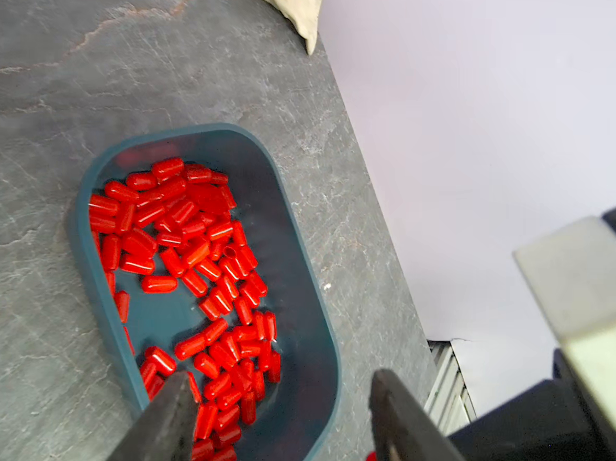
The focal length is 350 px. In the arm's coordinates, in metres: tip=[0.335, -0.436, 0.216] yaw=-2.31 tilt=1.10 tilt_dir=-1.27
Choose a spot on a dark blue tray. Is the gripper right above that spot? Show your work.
Dark blue tray: at (277, 447)
Going straight down, the gripper lands at: (60, 372)
Offset right in the image ≈ 0.156 m
Offset up in the image ≈ -0.054 m
Image right, in the arm's axes = (cos(yaw), sin(yaw)) = (cos(-2.31), sin(-2.31)) = (-0.674, -0.739)
Image up, in the arm's axes = (-sin(yaw), cos(yaw)) = (0.739, -0.674)
Move = offset right × image right + offset up × image up = 0.156 × (-0.674, -0.739) + (-0.054) × (0.739, -0.674) = (-0.145, -0.079) m
Target = tip + move = (0.335, -0.436) + (-0.145, -0.079) = (0.190, -0.515) m
Length of the move = √((-0.145)² + (-0.079)²) = 0.165 m
Lined up (within 0.02 m)? 0.165 ≥ 0.02, so no
